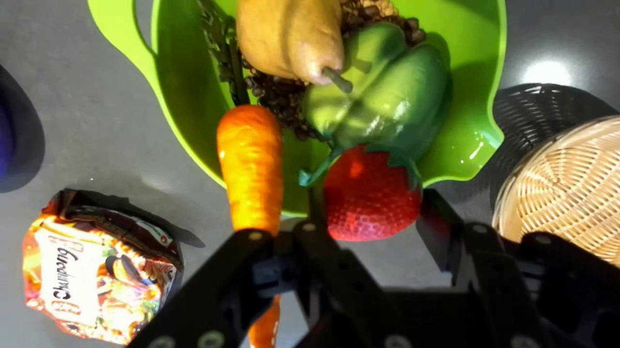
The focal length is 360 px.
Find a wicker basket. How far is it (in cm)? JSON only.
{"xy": [576, 189], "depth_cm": 29.9}
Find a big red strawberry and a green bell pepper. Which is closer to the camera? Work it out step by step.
Big red strawberry: at (370, 213), depth: about 15.0 cm
Green bell pepper: at (401, 91), depth: about 18.5 cm
Compare the depths: 15.0 < 18.5
Answer: big red strawberry
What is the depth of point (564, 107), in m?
0.280
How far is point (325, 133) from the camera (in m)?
0.208
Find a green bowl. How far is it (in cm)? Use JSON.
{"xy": [178, 63], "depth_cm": 21.4}
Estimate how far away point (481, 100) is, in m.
0.197
